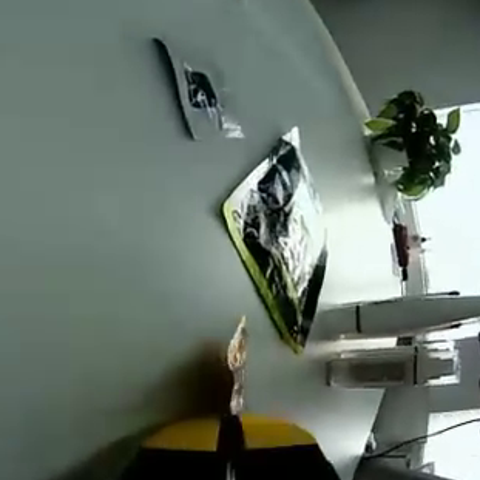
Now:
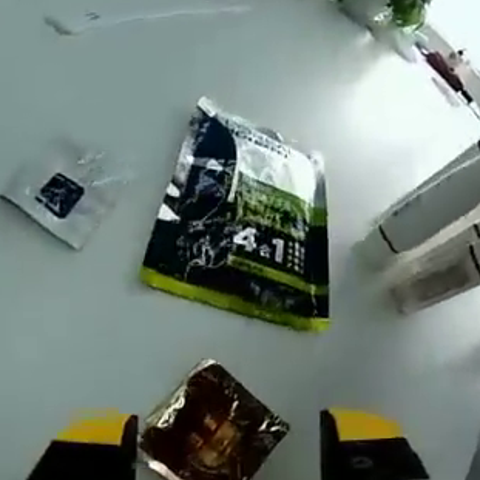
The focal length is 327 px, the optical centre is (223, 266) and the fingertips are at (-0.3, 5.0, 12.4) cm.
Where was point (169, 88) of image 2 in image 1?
[270, 100]
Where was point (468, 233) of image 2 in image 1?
[410, 349]
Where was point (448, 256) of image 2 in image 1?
[387, 357]
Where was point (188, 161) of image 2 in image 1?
[273, 160]
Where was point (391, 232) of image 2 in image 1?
[363, 314]
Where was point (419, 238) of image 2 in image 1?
[380, 330]
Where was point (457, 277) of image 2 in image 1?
[395, 372]
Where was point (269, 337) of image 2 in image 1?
[269, 329]
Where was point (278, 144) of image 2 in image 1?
[315, 202]
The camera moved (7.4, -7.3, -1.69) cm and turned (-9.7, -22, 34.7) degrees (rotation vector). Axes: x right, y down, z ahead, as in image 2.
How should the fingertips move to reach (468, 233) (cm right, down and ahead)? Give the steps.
Same point in image 1: (410, 349)
Lens distortion: significant, but it mostly cancels in the depth
Without the rotation = (410, 349) rotated by (9.7, 22, -34.7) degrees = (635, 99)
Shift in x = 635 − 468 = 167 px
Pixels from centre = 635 − 223 = 412 px
Depth = (focal length × move right − pixels from centre × move ahead) ÷ shift = (327 × 7.4 − 412 × (-1.69)) ÷ 167 = (2419.8 − (-696.28)) ÷ 167 = 3116.08 ÷ 167 = 18.7 cm
Right of the camera ≈ 17.8 cm
Down from the camera ≈ -2.3 cm
From the fingertips = (right, down, depth) − fingertips = (17.8, -2.3, 18.7) − (-0.3, 5.0, 12.4) = (18.1, -7.3, 6.3) cm
Between the fingers? no
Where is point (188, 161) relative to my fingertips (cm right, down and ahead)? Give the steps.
Same point in image 1: (273, 160)
Lens distortion: small
Without the rotation = (273, 160) rotated by (9.7, 22, -34.7) degrees = (311, 29)
Shift in y = 29 − 161 = -132 px
Pixels from centre = 29 − 266 = -237 px
Depth = (focal length × move down − pixels from centre × move ahead) ÷ shift = (327 × (-7.3) − (-237) × (-1.69)) ÷ (-132) = (-2387.1 − 400.53) ÷ (-132) = -2787.63 ÷ (-132) = 21.1 cm
Right of the camera ≈ -2.4 cm
Down from the camera ≈ -7.0 cm
From the fingertips = (right, down, depth) − fingertips = (-2.4, -7.0, 21.1) − (-0.3, 5.0, 12.4) = (-2.1, -12.0, 8.7) cm
Between the fingers? no
